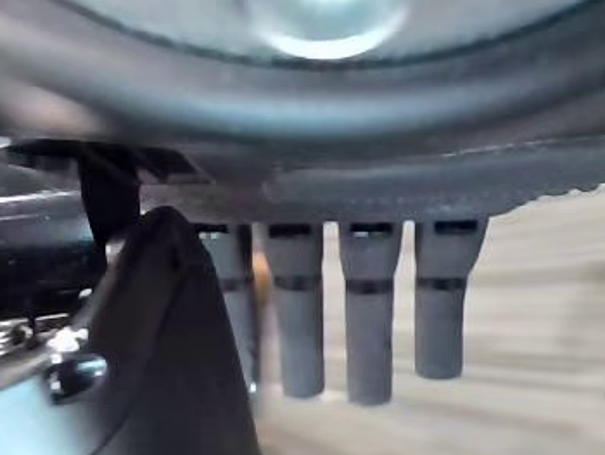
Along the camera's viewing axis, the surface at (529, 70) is 55 mm out.
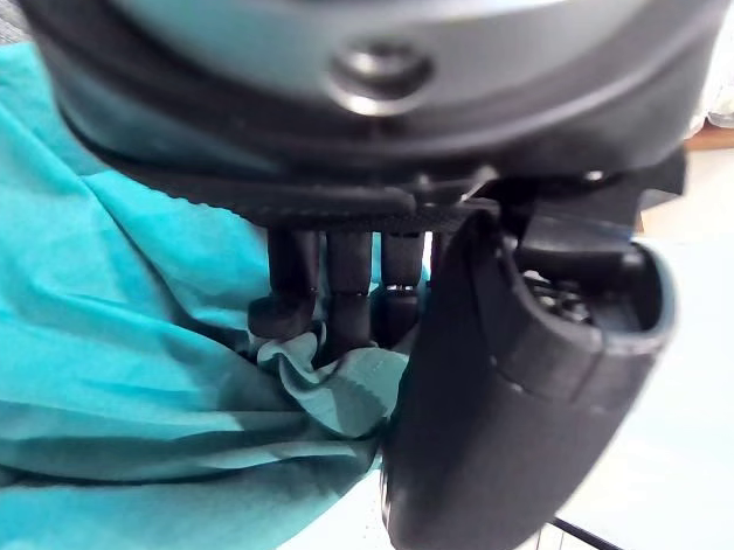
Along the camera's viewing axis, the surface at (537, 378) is 47 mm out.
